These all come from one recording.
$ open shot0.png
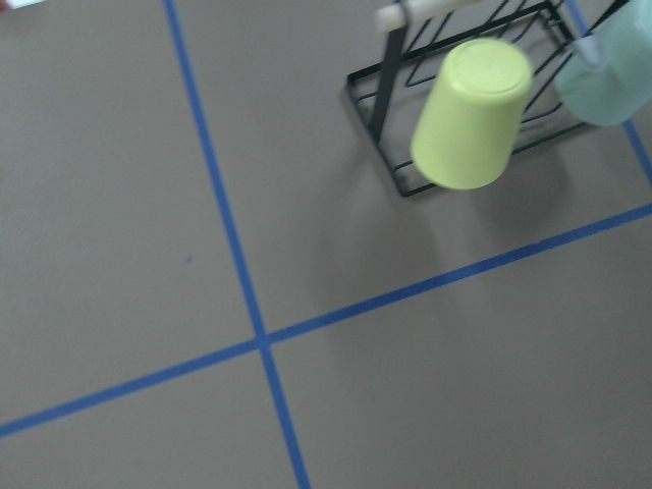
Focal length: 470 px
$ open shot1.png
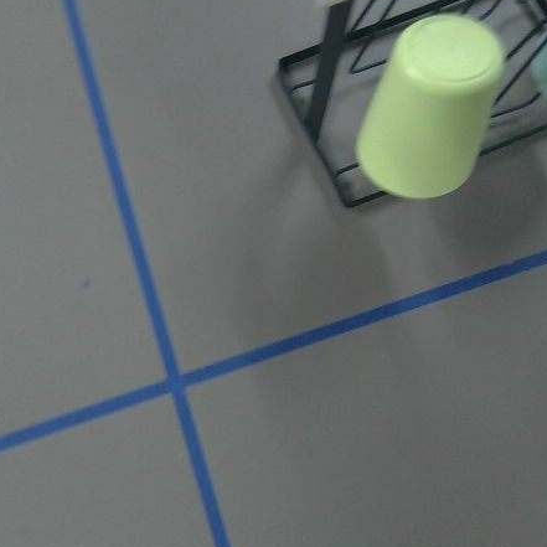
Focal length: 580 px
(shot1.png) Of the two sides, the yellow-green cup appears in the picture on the right.
